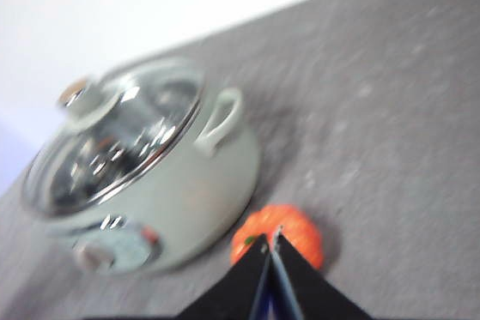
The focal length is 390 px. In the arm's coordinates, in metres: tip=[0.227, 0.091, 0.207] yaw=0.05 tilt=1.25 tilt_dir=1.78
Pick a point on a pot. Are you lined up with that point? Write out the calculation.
Pot: pixel (148, 183)
Going straight down, the gripper lands: below the image
Gap right in the image ~ -0.152 m
Gap up in the image ~ 0.165 m
Image right, in the arm's axes = (cos(yaw), sin(yaw)) = (cos(0.05), sin(0.05)) = (0.999, 0.050)
Image up, in the arm's axes = (-sin(yaw), cos(yaw)) = (-0.050, 0.999)
Move = gap right * image right + gap up * image up = -0.152 * (0.999, 0.050) + 0.165 * (-0.050, 0.999) = (-0.160, 0.157) m
Goal = tip + move = (0.227, 0.091) + (-0.160, 0.157) = (0.067, 0.248) m
Length of the move = sqrt((-0.160)**2 + 0.157**2) = 0.224 m
Lined up (within 0.02 m)? 0.224 >= 0.02, so no
